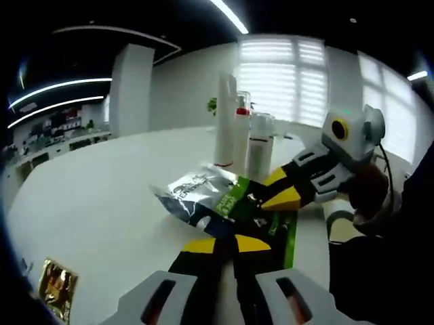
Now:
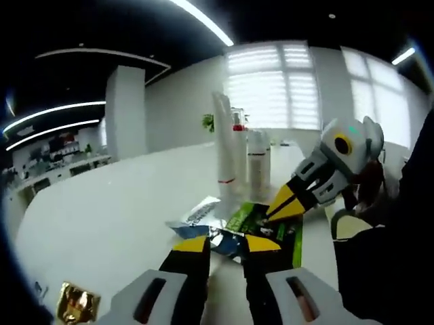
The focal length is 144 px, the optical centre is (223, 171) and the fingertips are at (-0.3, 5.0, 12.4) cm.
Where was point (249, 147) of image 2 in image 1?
[251, 133]
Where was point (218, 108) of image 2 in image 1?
[223, 89]
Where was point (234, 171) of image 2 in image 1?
[233, 156]
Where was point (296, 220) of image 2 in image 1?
[290, 213]
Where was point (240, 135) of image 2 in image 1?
[243, 119]
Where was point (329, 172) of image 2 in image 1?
[330, 165]
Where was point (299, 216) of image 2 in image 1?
[294, 208]
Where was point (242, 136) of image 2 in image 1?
[245, 121]
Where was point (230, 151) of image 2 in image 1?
[231, 134]
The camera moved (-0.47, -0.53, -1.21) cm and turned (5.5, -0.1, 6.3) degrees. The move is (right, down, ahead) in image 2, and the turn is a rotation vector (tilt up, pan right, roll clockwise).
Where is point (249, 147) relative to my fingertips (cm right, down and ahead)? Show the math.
Match in image 1: (251, 133)
Lens distortion: small
With the camera's turn undone = (251, 133) rotated by (-5.5, 0.1, -6.3) degrees = (247, 145)
Disparity in x = 247 - 249 = -2 px, too small to triangulate
Depth by eye ≈ 21.9 cm
Right of the camera = (x - centre x) * depth / focal length = (249 - 223) * 21.9 / 144 = 4.0 cm
Down from the camera = (y - centre y) * depth / focal length = (147 - 171) * 21.9 / 144 = -3.6 cm
Offset = (right, down, depth) - fingertips = (4.0, -3.6, 21.9) - (-0.3, 5.0, 12.4) = (4.3, -8.6, 9.5) cm
If I closed now, would that point be between the fingertips? no
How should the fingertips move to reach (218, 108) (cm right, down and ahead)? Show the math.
Match in image 1: (223, 89)
Lens distortion: too large to triangulate
Depth by eye ≈ 21.3 cm
Right of the camera ≈ -0.9 cm
Down from the camera ≈ -9.9 cm
Offset = (right, down, depth) - fingertips = (-0.9, -9.9, 21.3) - (-0.3, 5.0, 12.4) = (-0.6, -14.9, 8.9) cm
If I closed now, would that point be between the fingertips? no
